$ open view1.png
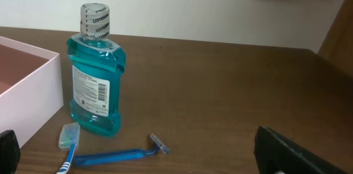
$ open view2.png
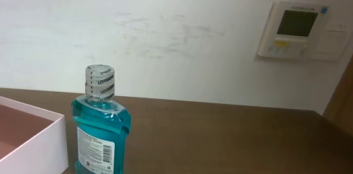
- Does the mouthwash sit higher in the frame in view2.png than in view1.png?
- no
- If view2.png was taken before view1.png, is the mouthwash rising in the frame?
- yes
